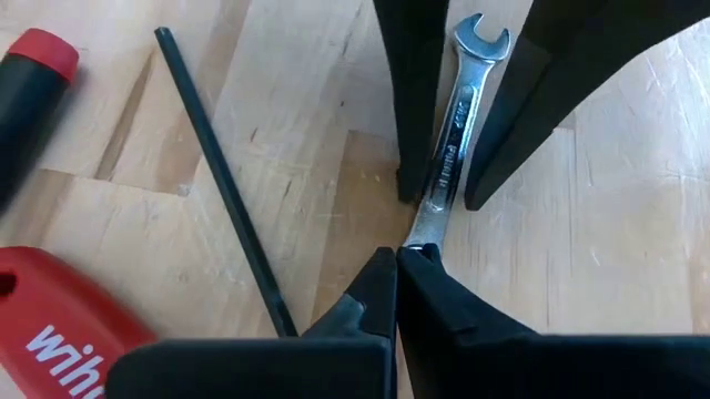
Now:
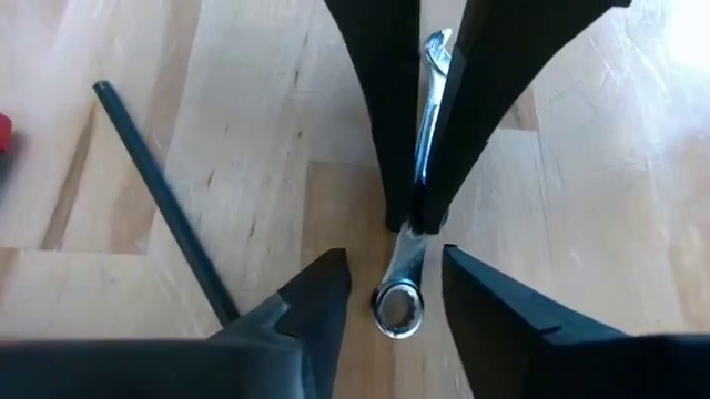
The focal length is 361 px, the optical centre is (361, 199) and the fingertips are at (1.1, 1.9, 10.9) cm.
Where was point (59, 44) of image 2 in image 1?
out of view
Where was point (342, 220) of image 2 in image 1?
[374, 189]
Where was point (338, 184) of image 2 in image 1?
[373, 156]
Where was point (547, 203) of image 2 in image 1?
[574, 202]
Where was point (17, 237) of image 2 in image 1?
[73, 165]
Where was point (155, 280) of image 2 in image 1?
[194, 222]
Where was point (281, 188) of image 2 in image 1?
[318, 153]
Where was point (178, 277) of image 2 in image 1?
[214, 222]
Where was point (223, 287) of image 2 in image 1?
[256, 238]
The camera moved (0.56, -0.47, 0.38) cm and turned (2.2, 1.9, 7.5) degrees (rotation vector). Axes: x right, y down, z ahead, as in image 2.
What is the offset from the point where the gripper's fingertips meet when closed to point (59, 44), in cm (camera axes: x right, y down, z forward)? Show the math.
Match in image 1: out of view, so can't triangulate
Estimated depth: about 10.6 cm
Right of the camera = (x - centre x) * depth / focal length = (59 - 361) * 10.6 / 361 = -8.9 cm
Down from the camera = (y - centre y) * depth / focal length = (44 - 199) * 10.6 / 361 = -4.6 cm
From the fingertips = (right, down, depth) - fingertips = (-8.9, -4.6, 10.6) - (1.1, 1.9, 10.9) = (-10.0, -6.5, -0.3) cm
Would closing now pinch that exact spot? no
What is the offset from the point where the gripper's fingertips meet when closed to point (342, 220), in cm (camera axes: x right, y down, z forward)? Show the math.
Match in image 1: (374, 189)
Lens distortion: small
Without the rotation = (374, 189) rotated by (-2.2, -1.9, -7.5) degrees = (362, 202)
Disparity in x = 362 - 342 = 20 px
Pixels from centre = 362 - 361 = 1 px
Depth = (focal length * move right - pixels from centre * move ahead) / disparity = (361 * 0.56 - 1 * 0.38) / 20 = (202.16 - 0.38) / 20 = 201.78 / 20 = 10.1 cm
Right of the camera = (x - centre x) * depth / focal length = (342 - 361) * 10.1 / 361 = -0.5 cm
Down from the camera = (y - centre y) * depth / focal length = (220 - 199) * 10.1 / 361 = 0.6 cm
From the fingertips = (right, down, depth) - fingertips = (-0.5, 0.6, 10.1) - (1.1, 1.9, 10.9) = (-1.6, -1.3, -0.8) cm
Would closing now pinch that exact spot? maybe
